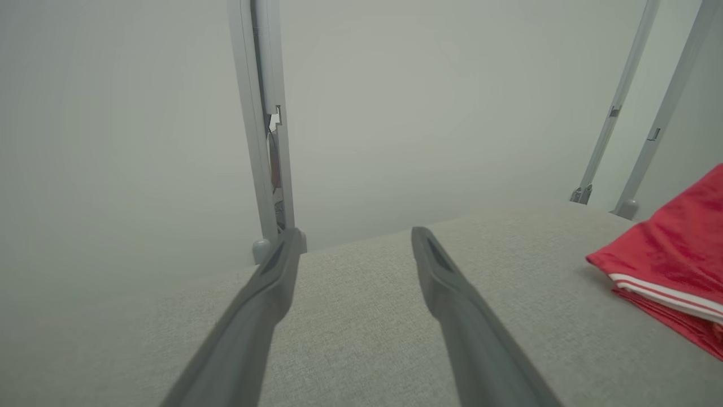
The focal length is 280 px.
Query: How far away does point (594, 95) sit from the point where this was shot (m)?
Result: 0.770
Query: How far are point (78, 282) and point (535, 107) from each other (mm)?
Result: 1077
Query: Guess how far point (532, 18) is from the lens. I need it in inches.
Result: 23.7
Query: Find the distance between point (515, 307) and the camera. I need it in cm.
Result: 25.0
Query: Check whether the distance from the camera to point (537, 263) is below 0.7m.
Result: Yes.
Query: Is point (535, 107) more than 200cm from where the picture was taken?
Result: No.
